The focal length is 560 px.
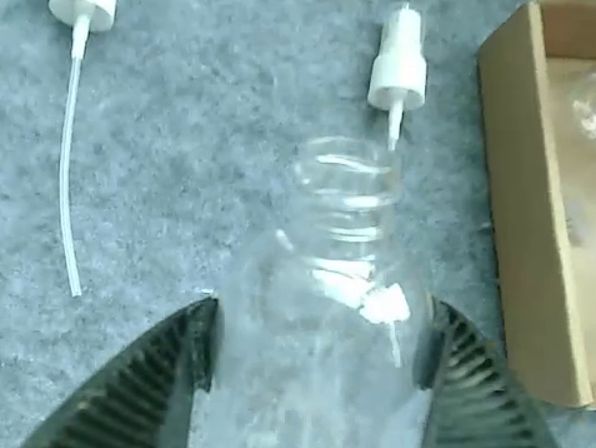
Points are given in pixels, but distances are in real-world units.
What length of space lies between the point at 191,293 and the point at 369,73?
12.0 cm

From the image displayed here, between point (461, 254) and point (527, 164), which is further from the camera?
point (461, 254)

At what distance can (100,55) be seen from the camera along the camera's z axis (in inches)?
8.62

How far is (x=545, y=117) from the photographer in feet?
0.69

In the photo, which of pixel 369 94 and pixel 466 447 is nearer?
pixel 466 447

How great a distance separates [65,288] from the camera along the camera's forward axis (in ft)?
0.67

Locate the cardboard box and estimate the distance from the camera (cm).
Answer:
(514, 160), 22.7 cm

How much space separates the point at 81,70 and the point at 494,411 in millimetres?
191

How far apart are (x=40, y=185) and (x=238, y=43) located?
0.10 metres

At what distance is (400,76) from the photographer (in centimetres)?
22.4

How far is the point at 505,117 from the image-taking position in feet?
0.76

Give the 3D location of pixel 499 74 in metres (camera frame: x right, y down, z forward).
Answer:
(0.084, -0.062, 0.237)

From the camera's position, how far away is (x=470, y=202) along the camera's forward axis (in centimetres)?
24.6

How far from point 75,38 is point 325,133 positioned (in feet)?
0.34

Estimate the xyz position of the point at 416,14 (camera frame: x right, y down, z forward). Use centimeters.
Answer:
(5.0, -8.8, 23.7)

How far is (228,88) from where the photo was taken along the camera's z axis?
229 mm

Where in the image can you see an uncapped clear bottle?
[346,223]

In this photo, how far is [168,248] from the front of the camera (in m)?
0.21

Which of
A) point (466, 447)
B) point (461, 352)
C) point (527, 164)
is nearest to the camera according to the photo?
point (466, 447)
